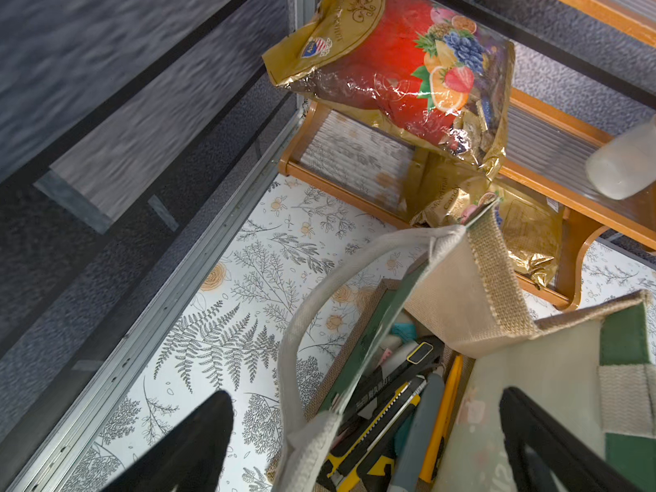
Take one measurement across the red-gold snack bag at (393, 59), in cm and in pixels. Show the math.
Physical size ≈ 22.0 cm
Edge pixels: (309, 23), (506, 109)
Size in the image = √((506 − 309)² + (109 − 23)²) = 215 px
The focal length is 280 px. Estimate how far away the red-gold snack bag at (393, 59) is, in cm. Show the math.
Distance from the camera = focal length × physical size ÷ size in the image = 280 × 22.0 ÷ 215 = 28.7 cm
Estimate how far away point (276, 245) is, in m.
0.396
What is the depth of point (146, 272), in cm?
34.5
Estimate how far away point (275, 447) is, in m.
0.307
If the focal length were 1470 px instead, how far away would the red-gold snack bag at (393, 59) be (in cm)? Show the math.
Distance from the camera = focal length × physical size ÷ size in the image = 1470 × 22.0 ÷ 215 = 150.4 cm
